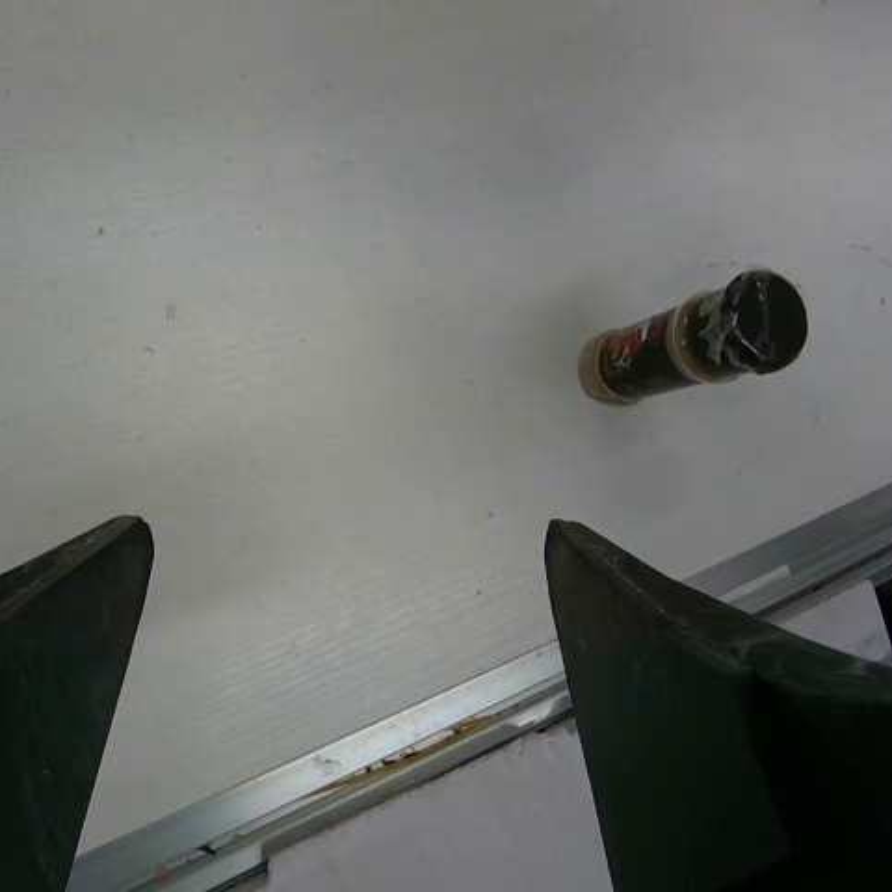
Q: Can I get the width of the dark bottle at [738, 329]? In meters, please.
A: Maybe 0.035 meters.
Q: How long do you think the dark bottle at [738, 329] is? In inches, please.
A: My estimate is 4.3 inches.
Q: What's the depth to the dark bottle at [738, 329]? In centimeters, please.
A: Estimated at 27.8 centimeters.
